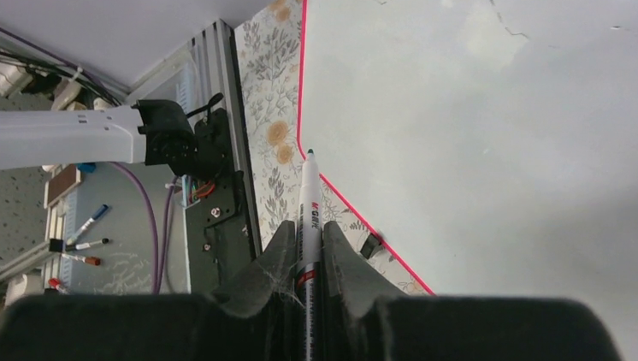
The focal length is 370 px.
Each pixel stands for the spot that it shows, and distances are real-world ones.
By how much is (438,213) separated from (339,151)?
0.444 feet

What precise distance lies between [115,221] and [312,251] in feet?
2.301

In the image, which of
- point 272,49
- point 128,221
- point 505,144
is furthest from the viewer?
point 128,221

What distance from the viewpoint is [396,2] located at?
0.875 feet

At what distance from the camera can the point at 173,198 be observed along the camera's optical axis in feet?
2.092

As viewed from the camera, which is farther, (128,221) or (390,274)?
(128,221)

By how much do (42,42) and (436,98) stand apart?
767mm

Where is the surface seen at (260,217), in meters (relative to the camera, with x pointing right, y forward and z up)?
(-0.084, 0.530, -0.054)

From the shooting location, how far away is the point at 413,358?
31 mm

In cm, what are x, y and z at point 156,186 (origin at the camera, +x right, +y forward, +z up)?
(-29.8, 67.1, -1.0)

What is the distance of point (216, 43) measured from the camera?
0.700 metres

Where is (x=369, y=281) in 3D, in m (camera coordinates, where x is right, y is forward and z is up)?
(0.012, 0.085, -0.023)

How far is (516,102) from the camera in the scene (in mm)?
220

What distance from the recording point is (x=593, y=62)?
0.590ft

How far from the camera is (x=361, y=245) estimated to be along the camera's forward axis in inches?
17.24

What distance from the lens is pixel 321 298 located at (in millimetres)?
107

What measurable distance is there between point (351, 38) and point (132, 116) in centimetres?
31.0

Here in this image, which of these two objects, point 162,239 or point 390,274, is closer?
point 390,274

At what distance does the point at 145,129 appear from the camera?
46.5cm

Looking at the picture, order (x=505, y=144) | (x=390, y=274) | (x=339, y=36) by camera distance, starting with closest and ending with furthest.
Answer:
(x=505, y=144)
(x=339, y=36)
(x=390, y=274)

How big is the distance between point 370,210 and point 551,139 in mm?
208

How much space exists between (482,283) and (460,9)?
207 mm

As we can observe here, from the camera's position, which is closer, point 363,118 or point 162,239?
point 363,118
